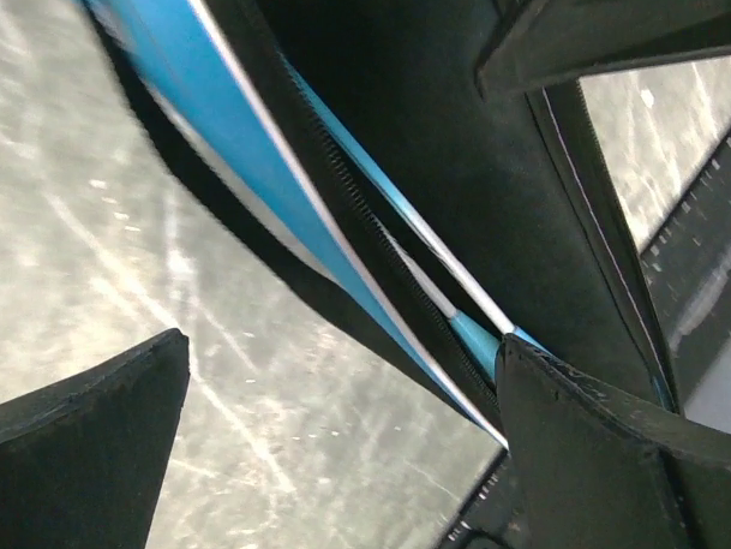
How far does the spot at pixel 30,114 lie from the point of view of this shot?
[A] 101 cm [B] 27 cm [C] 52 cm
-> B
Depth estimate for the spot at pixel 64,398, please.
[A] 14 cm [B] 4 cm [C] 9 cm [D] 6 cm
-> C
The spot at pixel 371,465 is how far from the camera?
[A] 36 cm [B] 19 cm [C] 10 cm
-> A
If you stretched a string from the spot at pixel 6,149 straight to the spot at pixel 703,393, how long would it be?
[A] 36 cm [B] 52 cm [C] 25 cm [D] 17 cm
-> B
Say which is more distant from the camera: the spot at pixel 461,35 or the spot at pixel 6,149.
[A] the spot at pixel 461,35 [B] the spot at pixel 6,149
-> B
Nearer to camera: the spot at pixel 112,404, or the spot at pixel 703,393?
[A] the spot at pixel 112,404 [B] the spot at pixel 703,393
-> A
